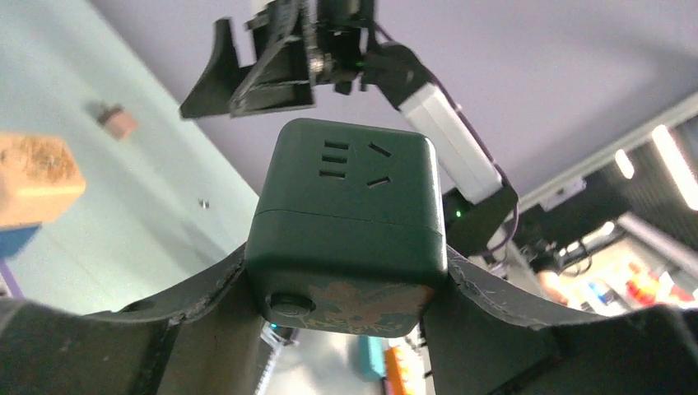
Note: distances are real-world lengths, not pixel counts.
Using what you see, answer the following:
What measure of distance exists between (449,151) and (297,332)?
0.425m

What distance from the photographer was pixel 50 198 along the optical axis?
0.275 metres

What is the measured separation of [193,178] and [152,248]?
19.9cm

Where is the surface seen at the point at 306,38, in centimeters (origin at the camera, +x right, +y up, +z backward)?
(-4.0, 14.1, -31.1)

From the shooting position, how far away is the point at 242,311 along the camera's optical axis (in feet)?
0.333

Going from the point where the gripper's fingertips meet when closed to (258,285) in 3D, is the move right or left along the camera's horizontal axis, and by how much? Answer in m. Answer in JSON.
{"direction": "left", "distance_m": 0.025}

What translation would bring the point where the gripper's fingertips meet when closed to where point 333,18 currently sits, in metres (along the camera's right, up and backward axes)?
(-0.017, 0.215, -0.237)

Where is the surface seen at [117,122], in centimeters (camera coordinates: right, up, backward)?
(-36.8, 12.0, -55.1)

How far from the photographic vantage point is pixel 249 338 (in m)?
0.110

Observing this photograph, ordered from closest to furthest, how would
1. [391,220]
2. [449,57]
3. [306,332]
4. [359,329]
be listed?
[391,220]
[359,329]
[306,332]
[449,57]

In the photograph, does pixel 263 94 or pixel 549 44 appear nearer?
pixel 263 94

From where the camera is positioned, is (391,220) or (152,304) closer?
(152,304)

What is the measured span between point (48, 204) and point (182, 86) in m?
0.615

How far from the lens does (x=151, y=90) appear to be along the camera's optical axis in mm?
710

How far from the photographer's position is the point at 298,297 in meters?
0.106

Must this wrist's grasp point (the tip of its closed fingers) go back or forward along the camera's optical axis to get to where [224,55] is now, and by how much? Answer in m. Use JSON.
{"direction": "forward", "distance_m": 0.223}

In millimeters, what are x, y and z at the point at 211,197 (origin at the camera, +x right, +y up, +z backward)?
(-268, 1, -674)

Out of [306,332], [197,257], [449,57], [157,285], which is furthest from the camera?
[449,57]

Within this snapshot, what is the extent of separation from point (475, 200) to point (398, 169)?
0.403m

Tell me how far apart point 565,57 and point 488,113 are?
0.179m

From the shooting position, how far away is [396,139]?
0.119 metres

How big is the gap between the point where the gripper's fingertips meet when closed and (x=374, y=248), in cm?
5.4

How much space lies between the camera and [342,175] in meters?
0.109

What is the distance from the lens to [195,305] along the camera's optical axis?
0.075m

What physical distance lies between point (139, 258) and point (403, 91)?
408 mm

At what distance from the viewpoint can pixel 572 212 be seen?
0.929 meters

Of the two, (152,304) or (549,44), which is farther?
(549,44)
